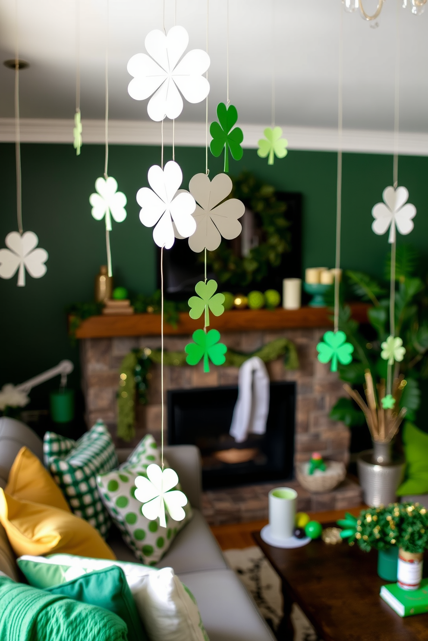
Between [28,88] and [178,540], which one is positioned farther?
[28,88]

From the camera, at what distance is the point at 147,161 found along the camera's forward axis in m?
3.60

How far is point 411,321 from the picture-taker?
367 cm

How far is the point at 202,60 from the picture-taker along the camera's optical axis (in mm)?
783

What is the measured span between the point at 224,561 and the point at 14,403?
1.55 meters

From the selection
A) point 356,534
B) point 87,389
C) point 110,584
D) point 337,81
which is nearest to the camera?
point 110,584

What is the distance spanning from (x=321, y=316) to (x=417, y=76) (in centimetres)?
152

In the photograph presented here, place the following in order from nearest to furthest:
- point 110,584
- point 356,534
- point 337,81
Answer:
point 110,584 < point 356,534 < point 337,81

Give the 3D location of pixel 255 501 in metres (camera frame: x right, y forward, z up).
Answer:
(0.26, 3.52, -1.14)

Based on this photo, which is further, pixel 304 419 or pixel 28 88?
pixel 304 419

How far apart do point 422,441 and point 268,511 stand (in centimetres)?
108

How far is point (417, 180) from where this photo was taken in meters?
4.14

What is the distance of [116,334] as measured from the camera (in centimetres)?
324

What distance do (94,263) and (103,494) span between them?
1846 millimetres

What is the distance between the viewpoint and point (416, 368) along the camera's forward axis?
4.13 metres

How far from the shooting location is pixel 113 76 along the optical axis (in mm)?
2547

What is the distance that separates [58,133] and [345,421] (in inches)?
99.6

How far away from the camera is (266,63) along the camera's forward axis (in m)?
2.41

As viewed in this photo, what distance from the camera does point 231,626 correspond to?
5.58ft

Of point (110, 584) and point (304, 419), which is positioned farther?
point (304, 419)

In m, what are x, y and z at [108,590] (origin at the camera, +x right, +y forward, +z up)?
(-0.23, 1.19, -0.58)

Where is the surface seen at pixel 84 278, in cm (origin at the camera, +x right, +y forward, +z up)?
(-83, 359, 27)

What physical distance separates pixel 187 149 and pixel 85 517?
2.44 meters
